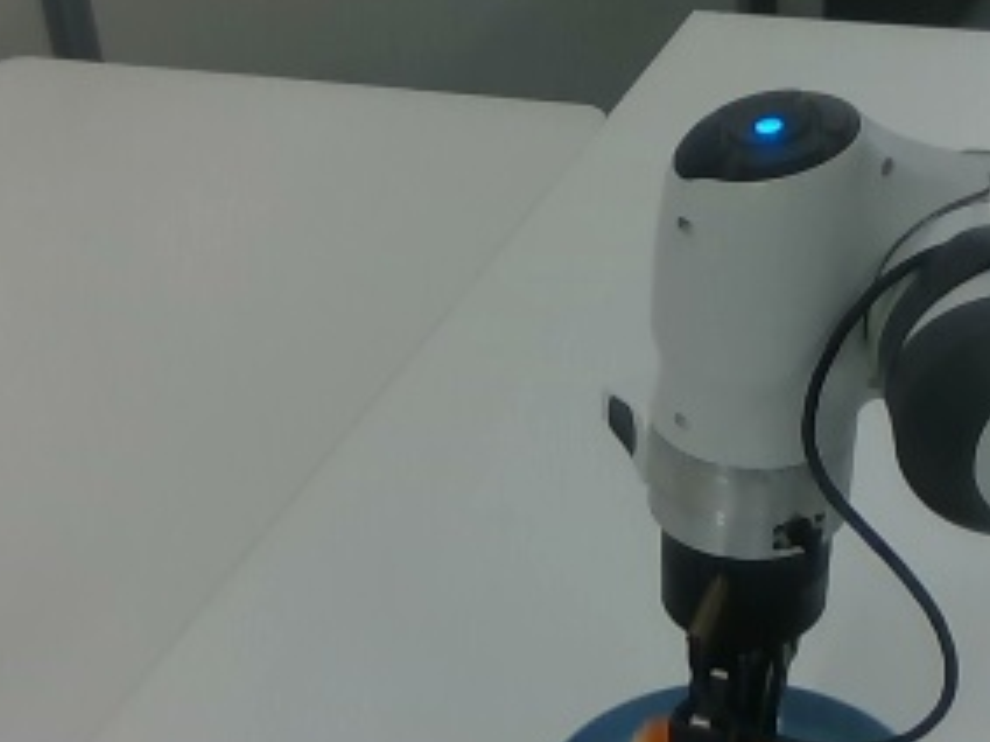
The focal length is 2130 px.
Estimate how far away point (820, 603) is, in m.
0.93
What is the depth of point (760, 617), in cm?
90.9
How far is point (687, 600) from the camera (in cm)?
91.7
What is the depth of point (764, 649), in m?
0.92
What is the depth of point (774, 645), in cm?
92.1
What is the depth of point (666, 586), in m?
0.93
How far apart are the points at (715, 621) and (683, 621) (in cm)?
1.7
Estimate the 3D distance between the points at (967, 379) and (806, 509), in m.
0.13
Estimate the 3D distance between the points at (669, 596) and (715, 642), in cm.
2.8
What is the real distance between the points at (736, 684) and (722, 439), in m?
0.13
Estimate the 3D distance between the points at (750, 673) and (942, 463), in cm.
20.1
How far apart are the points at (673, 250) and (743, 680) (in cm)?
21.1
